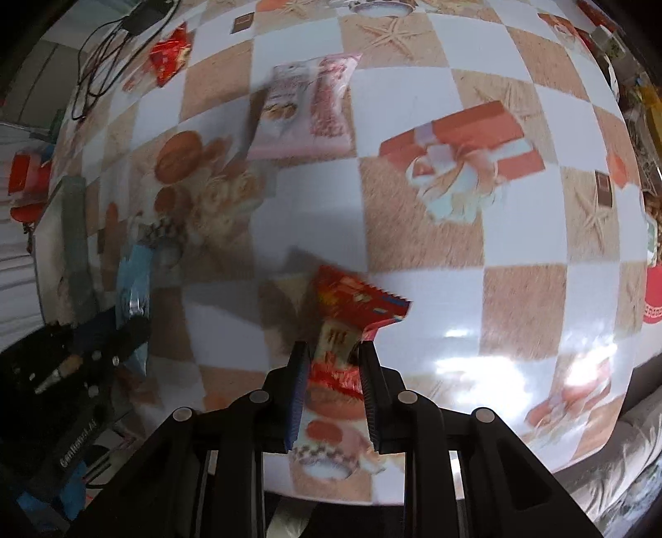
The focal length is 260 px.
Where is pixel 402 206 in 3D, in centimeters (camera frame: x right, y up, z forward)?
(3.2, 3.4, 10.9)

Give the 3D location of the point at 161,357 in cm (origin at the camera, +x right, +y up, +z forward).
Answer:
(-12.6, -5.5, 15.1)

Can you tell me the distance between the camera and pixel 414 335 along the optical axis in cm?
11.9

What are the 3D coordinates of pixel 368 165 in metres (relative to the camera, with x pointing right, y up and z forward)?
(0.016, 0.054, 0.108)

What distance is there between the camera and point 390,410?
0.07m

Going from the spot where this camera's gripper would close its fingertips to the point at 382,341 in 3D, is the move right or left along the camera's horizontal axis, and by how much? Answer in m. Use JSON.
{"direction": "right", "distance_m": 0.023}

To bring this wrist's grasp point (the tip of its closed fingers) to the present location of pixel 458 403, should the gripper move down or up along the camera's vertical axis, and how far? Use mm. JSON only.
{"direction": "down", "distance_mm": 32}

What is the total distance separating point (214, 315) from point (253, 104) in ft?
0.40

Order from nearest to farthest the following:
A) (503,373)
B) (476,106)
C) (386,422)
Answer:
(386,422)
(476,106)
(503,373)

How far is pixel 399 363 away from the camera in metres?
0.12

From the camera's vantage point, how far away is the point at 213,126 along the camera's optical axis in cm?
11.6

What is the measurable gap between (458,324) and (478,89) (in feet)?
0.41

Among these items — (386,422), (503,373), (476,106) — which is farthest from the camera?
(503,373)

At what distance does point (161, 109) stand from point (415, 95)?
164 mm

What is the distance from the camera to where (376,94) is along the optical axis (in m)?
0.10

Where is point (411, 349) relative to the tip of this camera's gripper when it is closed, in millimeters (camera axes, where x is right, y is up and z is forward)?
(38, 3, -9)

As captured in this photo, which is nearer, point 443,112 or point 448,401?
point 443,112

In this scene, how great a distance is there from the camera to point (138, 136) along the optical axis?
12.4 cm

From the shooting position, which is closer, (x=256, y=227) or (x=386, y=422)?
(x=386, y=422)

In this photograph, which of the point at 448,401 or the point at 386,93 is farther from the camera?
the point at 448,401

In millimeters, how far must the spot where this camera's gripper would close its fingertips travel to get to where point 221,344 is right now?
68

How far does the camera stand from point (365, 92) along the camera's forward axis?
10.0cm

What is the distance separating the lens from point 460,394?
120mm

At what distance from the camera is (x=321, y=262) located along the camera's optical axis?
12.0 centimetres

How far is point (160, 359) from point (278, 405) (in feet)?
0.46

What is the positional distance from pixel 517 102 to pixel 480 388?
0.16 meters

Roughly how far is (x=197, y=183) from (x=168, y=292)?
7.0cm
